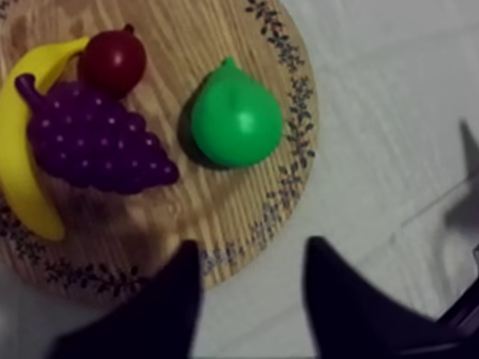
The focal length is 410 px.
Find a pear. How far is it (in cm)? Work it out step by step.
Pixel: (233, 118)
Endpoints: (194, 92), (267, 157)
Apparent span = sqrt((267 - 194)^2 + (157 - 92)^2) = 98 px
Actual span ≈ 7.3 cm
Depth = focal length * actual span / apparent span = 410 * 7.3 / 98 = 30.5 cm
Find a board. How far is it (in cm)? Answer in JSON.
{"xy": [159, 26], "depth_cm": 33.7}
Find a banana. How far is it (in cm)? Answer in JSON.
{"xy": [15, 152], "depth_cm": 25.3}
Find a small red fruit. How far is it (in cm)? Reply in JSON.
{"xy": [112, 60], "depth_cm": 27.5}
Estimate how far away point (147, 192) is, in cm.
32.2
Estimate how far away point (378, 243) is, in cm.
38.9
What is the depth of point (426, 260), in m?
0.408
